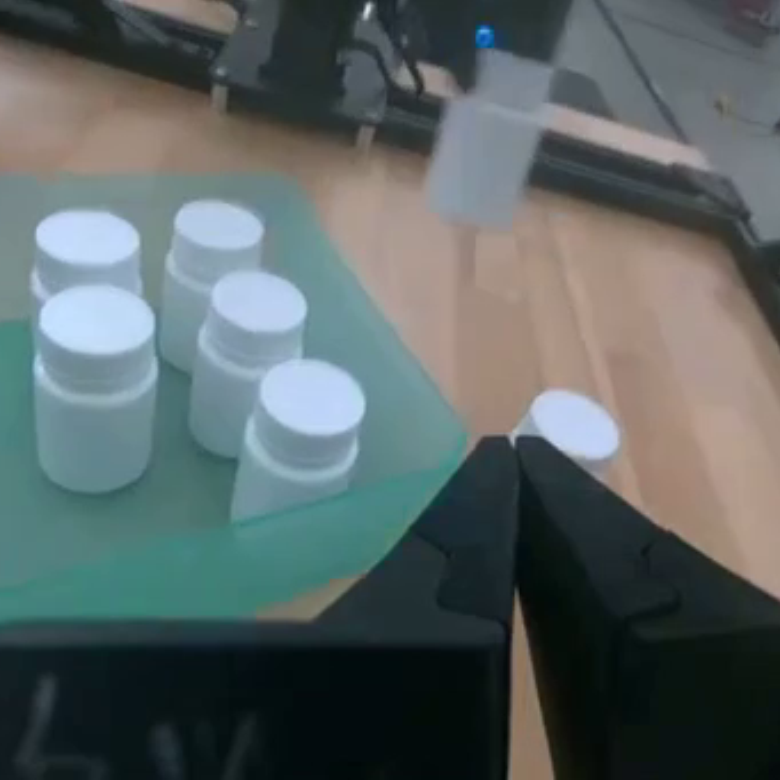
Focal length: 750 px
Input: How far off is the round white cap seen at [309, 399] from the pill bottle seen at [218, 229]? No need to be exact. Answer in a sentence.
Output: A straight line from the pill bottle seen at [218, 229] to the round white cap seen at [309, 399] would be 10 cm long.
Input: How wide is the round white cap seen at [309, 399] from the gripper's point of view? No need to be exact. Answer in a sentence.
Output: To grasp the round white cap seen at [309, 399], the gripper must open about 3 cm.
Input: camera to the pill bottle seen at [218, 229] distance pls
No need to be exact. Answer in a sentence.
Output: Along the camera's viewing axis, the pill bottle seen at [218, 229] is 30 cm out.
Input: How far is the round white cap seen at [309, 399] from me, looking through this camera? No need to be exact. Answer in a sentence.
Output: The image puts the round white cap seen at [309, 399] at a depth of 25 cm.
